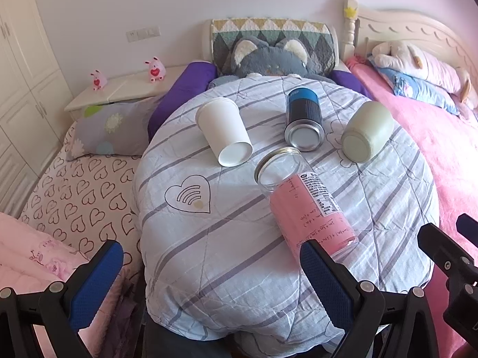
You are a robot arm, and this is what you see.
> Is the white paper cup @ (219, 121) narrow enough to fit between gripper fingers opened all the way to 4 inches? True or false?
true
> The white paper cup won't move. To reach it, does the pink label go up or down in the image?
up
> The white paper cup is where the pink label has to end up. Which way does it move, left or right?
left
